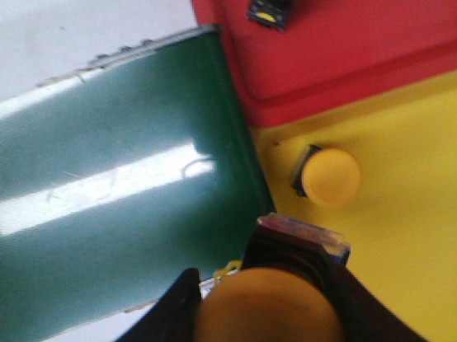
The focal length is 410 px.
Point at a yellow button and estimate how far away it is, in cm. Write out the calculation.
Location: (331, 172)
Edge pixels: (302, 177), (360, 177)
Apparent size = 360 - 302 = 58 px
True size ~ 3.7 cm
Distance = focal length * true size / apparent size = 410 * 3.7 / 58 = 26.2 cm
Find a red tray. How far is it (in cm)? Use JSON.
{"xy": [343, 51], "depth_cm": 32.2}
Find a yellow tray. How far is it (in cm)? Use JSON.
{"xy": [435, 222], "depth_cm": 33.9}
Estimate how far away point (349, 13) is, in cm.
32.1
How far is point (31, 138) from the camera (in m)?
0.243
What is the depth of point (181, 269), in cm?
25.8
